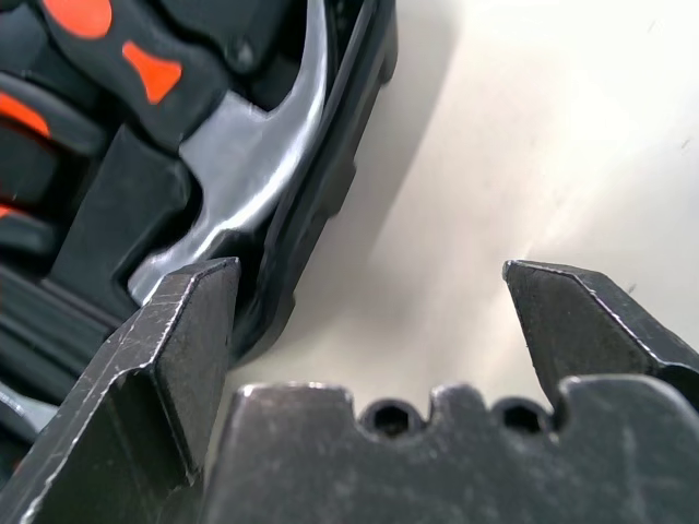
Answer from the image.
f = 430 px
Input: How long would a straight line from the hammer seen at (257,164) to pixel (400,357) be in centimetres? Leave out the unit.
Output: 6.4
Input: How long would a straight line from pixel (502,316) to pixel (190,59) be in centimetres? Leave out the unit.
Output: 10.7
Input: How long would a straight line from pixel (228,118) to pixel (142,402) be in centimetres? Leave out the unit.
Output: 7.7
Input: How long would a straight line from pixel (203,310) to pixel (50,373) be in centimetres? Leave out the unit.
Output: 7.9
Input: how far away is the hammer seen at (257,164) from the camera in this shot
[centimetres] Leave out the unit.
Output: 10.8
Input: Pixel (203,310) vs pixel (190,59): is the first one farther from the camera? Write 1 for yes and 0 for no.
Output: 0
